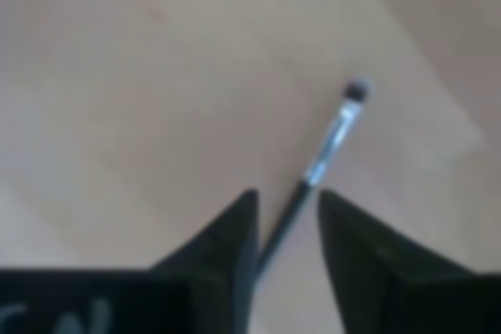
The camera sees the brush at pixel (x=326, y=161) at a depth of 0.154 m.
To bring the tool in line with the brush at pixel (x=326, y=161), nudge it right.
